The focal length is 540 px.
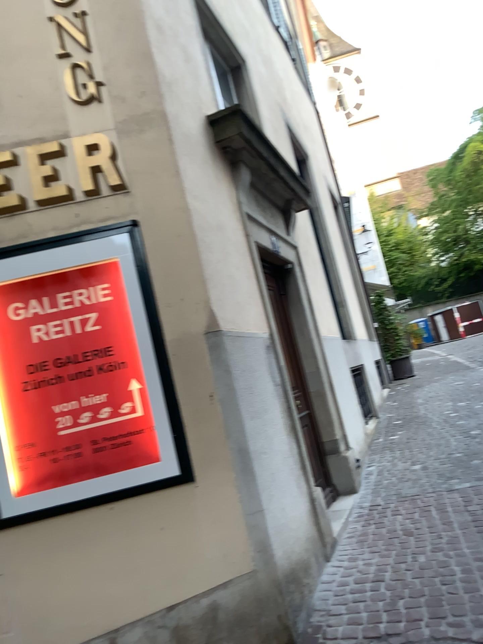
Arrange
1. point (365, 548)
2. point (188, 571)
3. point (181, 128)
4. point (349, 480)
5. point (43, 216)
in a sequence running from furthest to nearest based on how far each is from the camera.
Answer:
point (349, 480) > point (365, 548) > point (181, 128) > point (43, 216) > point (188, 571)

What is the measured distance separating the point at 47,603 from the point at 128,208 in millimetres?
2105

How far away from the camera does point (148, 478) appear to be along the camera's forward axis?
9.09 ft

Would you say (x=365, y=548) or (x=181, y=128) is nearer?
(x=181, y=128)

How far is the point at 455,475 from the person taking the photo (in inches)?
187

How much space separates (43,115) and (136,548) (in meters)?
2.42

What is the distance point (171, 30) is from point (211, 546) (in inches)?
128

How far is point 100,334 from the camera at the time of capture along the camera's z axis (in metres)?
2.98

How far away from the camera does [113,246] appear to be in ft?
9.62

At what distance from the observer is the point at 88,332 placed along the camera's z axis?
2980 millimetres

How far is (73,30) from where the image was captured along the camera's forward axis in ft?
10.2

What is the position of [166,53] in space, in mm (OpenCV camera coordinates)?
(-484, -1695, 3402)

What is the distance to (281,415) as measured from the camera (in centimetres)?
369

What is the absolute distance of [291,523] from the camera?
10.6 feet

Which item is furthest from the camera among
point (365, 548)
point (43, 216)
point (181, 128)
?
point (365, 548)

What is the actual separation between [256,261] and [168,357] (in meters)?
1.64

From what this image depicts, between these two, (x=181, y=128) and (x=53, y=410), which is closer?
(x=53, y=410)

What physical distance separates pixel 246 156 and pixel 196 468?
8.22 ft

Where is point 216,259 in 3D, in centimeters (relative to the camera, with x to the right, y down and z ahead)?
(-16, -38, 335)

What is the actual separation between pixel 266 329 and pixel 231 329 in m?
0.63

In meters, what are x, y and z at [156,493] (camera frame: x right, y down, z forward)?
(-0.45, 0.90, 2.80)

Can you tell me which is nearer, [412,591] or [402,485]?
[412,591]

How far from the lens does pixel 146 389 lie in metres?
2.86
